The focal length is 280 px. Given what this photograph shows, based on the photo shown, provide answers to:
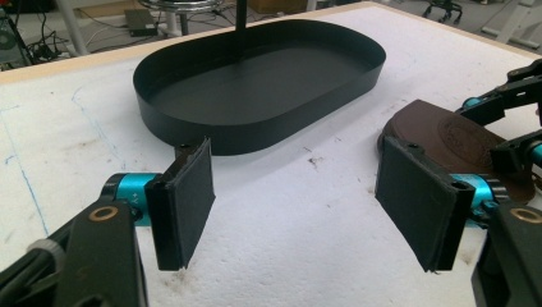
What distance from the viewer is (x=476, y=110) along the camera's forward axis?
0.240 meters

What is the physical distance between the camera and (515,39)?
2.549m

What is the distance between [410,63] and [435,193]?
0.378 meters

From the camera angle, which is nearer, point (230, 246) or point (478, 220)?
point (478, 220)

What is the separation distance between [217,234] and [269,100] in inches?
6.21

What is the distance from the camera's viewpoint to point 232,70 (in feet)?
1.057

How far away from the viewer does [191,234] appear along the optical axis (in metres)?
0.084

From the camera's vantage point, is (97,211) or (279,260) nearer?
(97,211)

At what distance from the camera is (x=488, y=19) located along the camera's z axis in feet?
9.834

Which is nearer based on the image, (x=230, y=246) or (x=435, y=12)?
(x=230, y=246)

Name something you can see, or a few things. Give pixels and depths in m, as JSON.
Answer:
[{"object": "pouch", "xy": [441, 134], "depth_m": 0.216}, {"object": "low wall", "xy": [256, 136], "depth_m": 0.216}]

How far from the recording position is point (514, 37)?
254.1cm

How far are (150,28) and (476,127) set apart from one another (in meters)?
2.094

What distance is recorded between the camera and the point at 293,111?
0.748 feet

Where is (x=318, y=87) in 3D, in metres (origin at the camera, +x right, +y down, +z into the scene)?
(0.054, -0.074, 0.313)

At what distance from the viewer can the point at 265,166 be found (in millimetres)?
215

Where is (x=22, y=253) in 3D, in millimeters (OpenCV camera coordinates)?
(-135, 54, 149)

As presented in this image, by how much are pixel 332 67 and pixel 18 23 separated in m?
2.291
